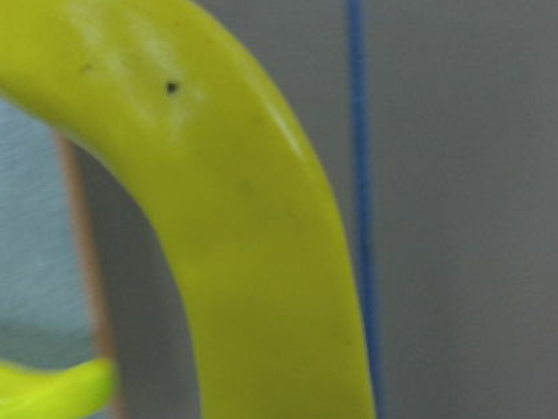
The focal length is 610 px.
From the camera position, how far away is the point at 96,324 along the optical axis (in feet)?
0.838

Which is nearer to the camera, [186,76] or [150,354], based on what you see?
[186,76]

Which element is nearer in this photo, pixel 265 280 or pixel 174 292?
pixel 265 280

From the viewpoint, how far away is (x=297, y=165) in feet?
0.356

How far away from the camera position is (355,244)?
35.4 cm

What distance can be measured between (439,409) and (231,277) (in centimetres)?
30.9

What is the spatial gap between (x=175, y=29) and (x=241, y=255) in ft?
0.136

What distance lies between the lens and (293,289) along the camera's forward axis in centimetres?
10.5

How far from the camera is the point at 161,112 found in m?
0.104

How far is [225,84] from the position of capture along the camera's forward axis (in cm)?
10.7

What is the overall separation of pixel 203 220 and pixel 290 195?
0.052ft

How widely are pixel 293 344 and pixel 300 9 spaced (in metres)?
0.270

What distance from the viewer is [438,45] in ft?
1.264

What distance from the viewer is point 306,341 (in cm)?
10.6

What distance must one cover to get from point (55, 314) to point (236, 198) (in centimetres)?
16.9

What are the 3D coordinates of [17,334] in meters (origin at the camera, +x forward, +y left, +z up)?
(0.237, 0.104, -0.050)

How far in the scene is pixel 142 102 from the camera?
0.342 feet

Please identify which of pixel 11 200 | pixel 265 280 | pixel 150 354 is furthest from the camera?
pixel 150 354

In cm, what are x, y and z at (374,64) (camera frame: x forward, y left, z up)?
(36.3, -5.5, 8.4)

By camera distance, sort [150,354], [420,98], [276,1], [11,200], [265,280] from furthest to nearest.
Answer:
1. [420,98]
2. [276,1]
3. [150,354]
4. [11,200]
5. [265,280]

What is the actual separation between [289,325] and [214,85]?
4.3cm

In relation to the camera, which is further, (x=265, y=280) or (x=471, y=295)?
(x=471, y=295)

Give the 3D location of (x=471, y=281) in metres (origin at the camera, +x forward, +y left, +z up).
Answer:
(0.391, -0.118, -0.045)
